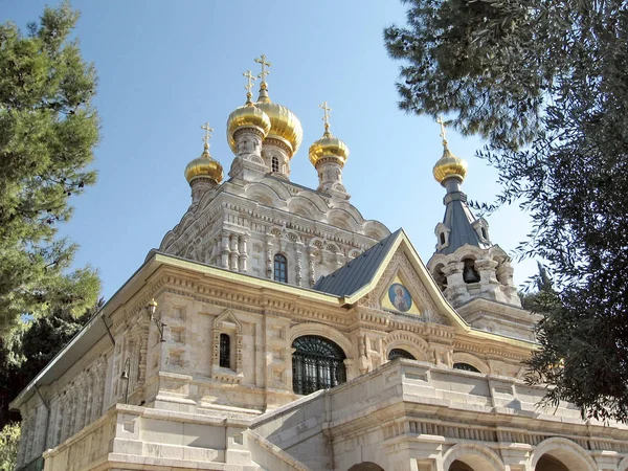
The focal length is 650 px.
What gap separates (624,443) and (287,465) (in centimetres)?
789

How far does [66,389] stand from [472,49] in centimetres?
1757

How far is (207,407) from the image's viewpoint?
46.6 ft

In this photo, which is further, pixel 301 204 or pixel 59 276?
pixel 301 204

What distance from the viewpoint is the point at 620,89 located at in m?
6.96

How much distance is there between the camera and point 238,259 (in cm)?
2411

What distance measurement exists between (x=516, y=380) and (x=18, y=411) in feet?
83.9

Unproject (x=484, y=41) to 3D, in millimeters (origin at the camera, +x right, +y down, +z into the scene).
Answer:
(2301, -2627, 8812)

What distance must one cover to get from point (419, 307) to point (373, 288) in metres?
1.97

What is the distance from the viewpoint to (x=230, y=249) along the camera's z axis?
79.5 feet

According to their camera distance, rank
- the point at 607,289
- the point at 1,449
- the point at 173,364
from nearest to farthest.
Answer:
the point at 607,289 → the point at 173,364 → the point at 1,449

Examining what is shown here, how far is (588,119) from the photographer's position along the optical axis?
7566mm

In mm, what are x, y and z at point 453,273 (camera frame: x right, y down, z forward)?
(6376, 1743, 29719)

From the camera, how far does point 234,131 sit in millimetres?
29094

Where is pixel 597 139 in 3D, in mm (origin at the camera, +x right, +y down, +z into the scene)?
(3180, -1076, 7316)

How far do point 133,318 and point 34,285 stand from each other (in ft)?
21.4

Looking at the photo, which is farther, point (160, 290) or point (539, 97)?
point (160, 290)

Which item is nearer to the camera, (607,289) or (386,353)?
(607,289)

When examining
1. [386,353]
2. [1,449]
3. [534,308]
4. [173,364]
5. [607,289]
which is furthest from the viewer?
[1,449]

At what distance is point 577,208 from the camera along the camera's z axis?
8234 millimetres

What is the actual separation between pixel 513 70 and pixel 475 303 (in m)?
19.9

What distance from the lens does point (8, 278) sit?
9898mm

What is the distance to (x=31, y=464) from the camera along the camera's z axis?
2023cm
